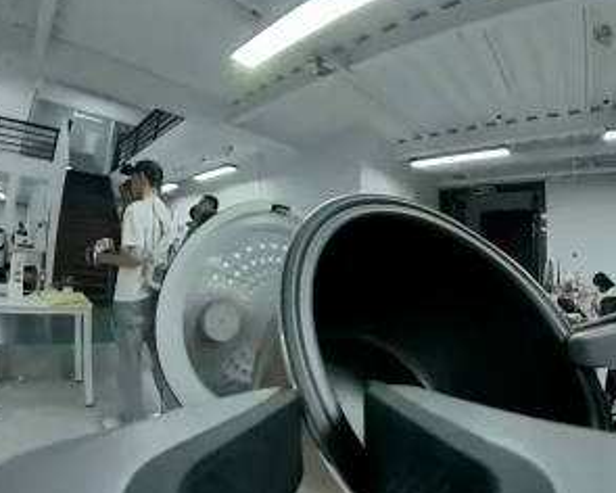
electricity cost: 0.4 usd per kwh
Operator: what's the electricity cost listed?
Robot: 0.4 usd per kwh
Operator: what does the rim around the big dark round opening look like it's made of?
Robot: it looks like it's made of shiny metal.
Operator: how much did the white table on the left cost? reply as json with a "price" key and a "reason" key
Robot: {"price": null, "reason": "can't tell the price of the table from a photo"}
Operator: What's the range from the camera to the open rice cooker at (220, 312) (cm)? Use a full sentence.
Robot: Measured from the camera, the open rice cooker at (220, 312) is 31 cm away.
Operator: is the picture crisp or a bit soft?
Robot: it's a bit soft and blurry, with little fine detail.
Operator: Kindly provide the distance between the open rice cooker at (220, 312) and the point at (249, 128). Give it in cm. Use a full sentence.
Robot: distance from the open rice cooker at (220, 312) to the point at (249, 128) is roughly 364 cm
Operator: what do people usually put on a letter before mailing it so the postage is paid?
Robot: a stamp
